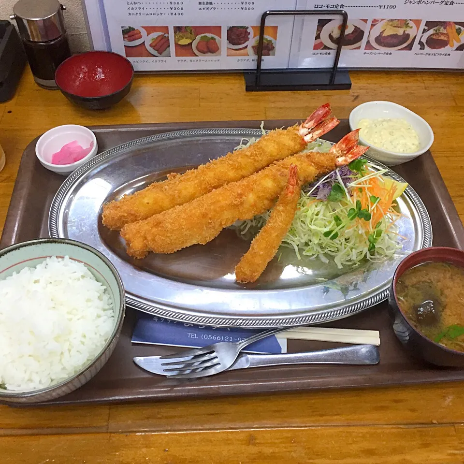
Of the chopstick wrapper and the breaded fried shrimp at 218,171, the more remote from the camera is the breaded fried shrimp.
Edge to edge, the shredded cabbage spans 0.158 metres.
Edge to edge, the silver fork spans 0.023 metres.
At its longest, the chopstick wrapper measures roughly 0.133 metres.
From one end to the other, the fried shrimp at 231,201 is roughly 0.250 metres.
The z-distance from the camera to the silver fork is 0.531 metres.
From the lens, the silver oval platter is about 0.604 metres away.
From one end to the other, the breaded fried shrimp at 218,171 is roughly 0.257 metres.
